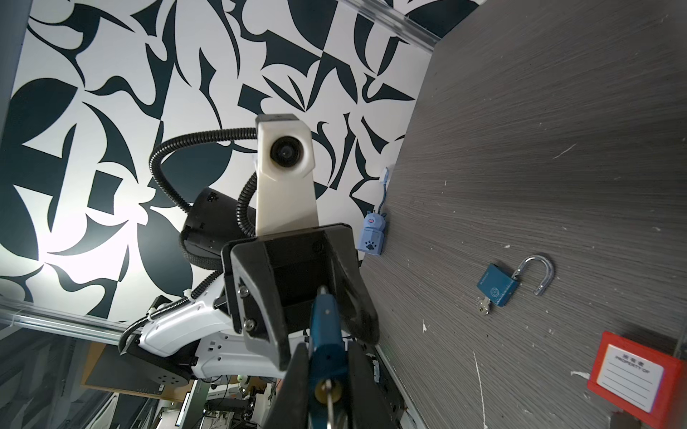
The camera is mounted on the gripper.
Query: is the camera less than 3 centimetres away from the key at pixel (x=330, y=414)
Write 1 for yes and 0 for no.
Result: 0
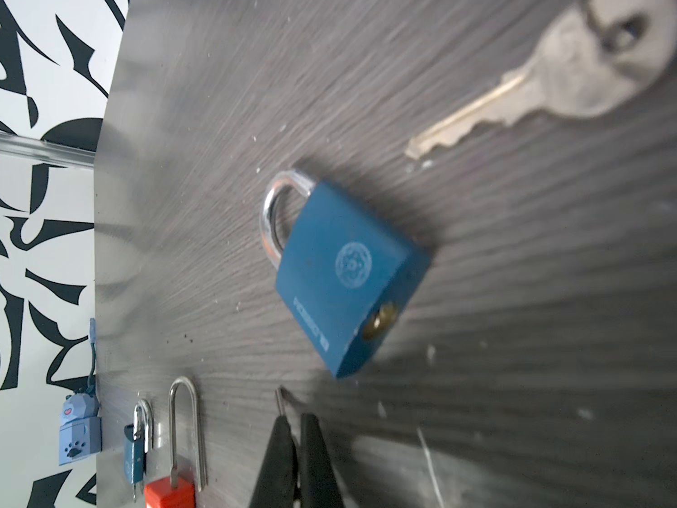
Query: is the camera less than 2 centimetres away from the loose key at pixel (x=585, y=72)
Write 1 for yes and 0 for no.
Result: 0
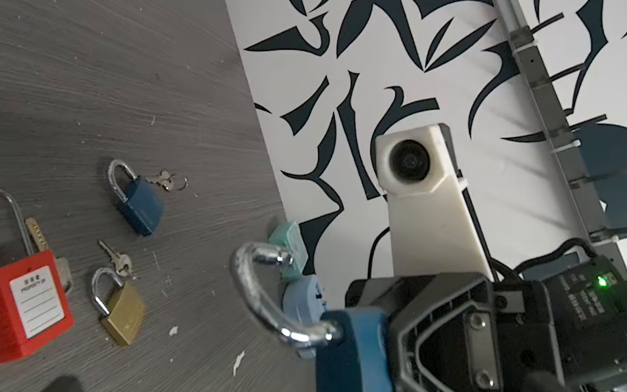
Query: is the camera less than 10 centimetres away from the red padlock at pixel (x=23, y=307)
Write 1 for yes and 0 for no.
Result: 0
